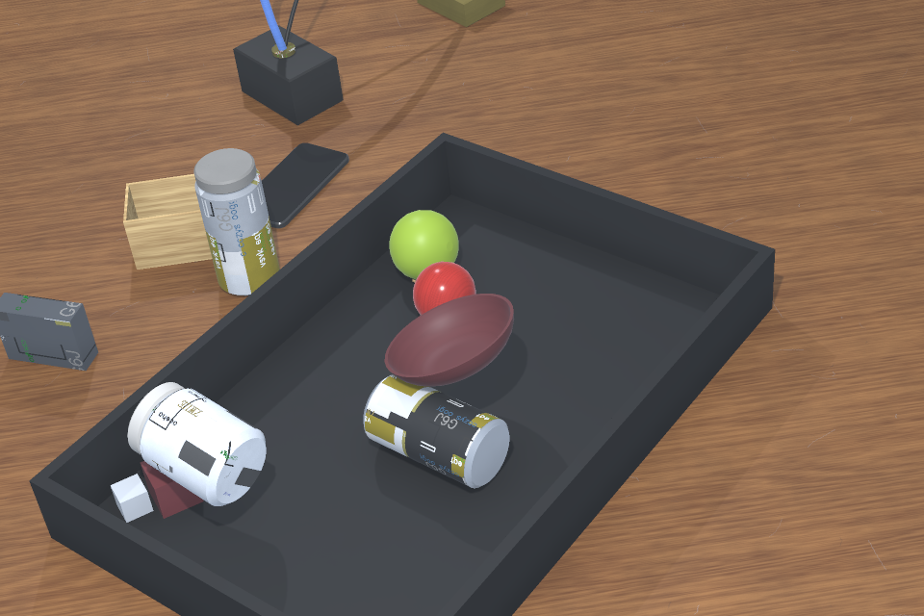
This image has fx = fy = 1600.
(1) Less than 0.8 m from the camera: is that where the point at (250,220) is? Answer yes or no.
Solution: no
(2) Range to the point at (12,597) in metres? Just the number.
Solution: 1.39
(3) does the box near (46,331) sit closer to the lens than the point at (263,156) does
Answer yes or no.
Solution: yes
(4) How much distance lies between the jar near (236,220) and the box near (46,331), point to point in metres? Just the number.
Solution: 0.22
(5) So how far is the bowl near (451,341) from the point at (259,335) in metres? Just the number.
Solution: 0.20
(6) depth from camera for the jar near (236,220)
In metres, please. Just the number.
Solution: 1.60
